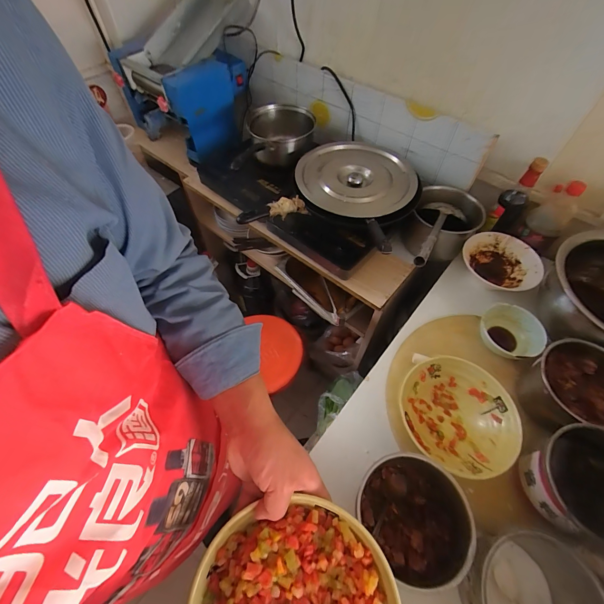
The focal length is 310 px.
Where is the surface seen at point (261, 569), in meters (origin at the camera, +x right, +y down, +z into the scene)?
(-0.038, 0.250, 0.291)

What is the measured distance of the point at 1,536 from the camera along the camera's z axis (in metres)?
0.167

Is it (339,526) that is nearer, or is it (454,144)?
(339,526)

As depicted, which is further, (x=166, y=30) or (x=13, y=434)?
(x=166, y=30)

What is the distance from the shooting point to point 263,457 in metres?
0.297

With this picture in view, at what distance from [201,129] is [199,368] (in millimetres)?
914

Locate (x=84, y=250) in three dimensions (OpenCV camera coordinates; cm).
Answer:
(-12.7, -3.0, 18.3)

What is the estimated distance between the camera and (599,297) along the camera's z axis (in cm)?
68.7

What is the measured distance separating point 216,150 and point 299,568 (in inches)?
42.35

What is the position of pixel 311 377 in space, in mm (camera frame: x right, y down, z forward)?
(42, 327, 1346)

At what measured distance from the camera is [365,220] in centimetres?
66.8

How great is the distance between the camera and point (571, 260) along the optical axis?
2.249 feet

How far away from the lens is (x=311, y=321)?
1243 mm

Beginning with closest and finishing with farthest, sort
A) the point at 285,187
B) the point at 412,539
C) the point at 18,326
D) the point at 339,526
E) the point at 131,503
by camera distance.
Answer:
the point at 18,326
the point at 131,503
the point at 339,526
the point at 412,539
the point at 285,187

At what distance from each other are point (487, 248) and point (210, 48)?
920 mm

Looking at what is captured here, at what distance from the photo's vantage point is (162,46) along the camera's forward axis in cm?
89.6

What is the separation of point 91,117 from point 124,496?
256mm

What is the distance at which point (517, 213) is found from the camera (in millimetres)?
707

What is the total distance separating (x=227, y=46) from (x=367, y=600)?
48.29 inches

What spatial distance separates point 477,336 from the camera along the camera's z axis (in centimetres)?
64.3

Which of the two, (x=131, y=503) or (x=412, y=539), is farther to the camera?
(x=412, y=539)

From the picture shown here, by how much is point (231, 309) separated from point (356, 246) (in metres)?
0.444

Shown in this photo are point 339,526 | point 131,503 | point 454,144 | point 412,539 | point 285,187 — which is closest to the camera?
point 131,503
